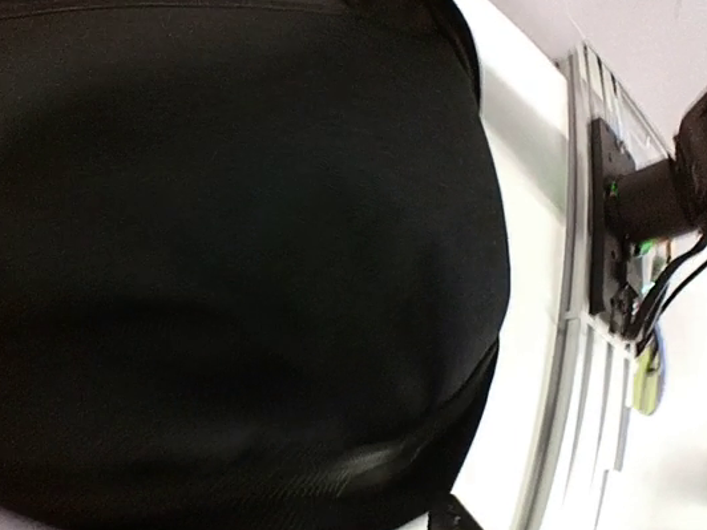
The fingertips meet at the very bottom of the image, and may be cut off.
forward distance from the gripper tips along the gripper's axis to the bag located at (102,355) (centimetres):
3.4
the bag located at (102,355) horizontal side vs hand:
left
